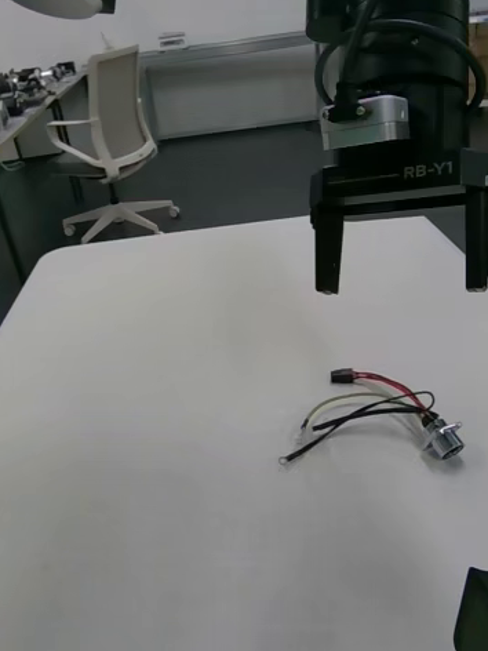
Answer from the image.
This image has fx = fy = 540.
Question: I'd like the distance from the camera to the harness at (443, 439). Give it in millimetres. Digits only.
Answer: 498

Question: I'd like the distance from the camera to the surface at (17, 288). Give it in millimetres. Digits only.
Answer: 2613

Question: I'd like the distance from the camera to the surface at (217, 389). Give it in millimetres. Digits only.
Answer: 625

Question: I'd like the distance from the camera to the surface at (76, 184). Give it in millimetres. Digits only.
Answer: 3758

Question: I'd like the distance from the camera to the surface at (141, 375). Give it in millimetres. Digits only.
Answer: 666

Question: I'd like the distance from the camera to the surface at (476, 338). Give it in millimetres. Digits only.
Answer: 658

